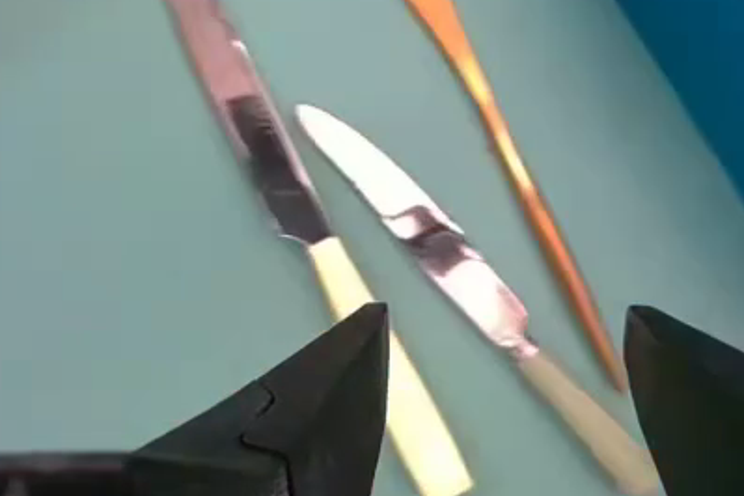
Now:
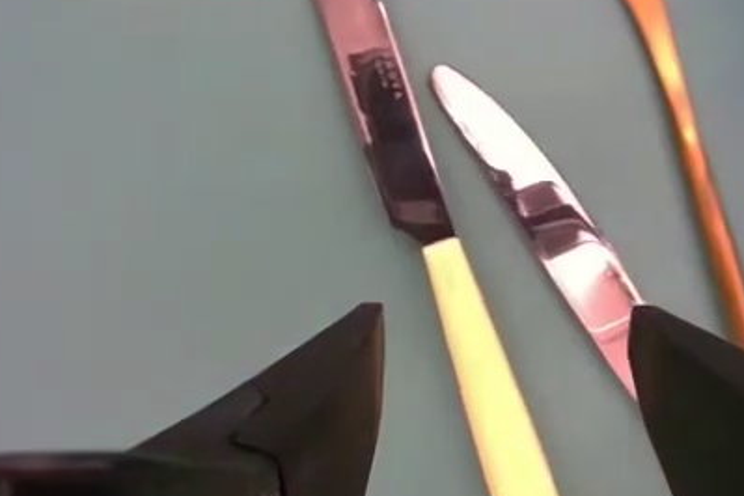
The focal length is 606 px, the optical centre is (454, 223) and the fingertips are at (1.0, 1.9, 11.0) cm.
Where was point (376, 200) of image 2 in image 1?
[262, 213]
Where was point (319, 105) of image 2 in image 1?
[200, 133]
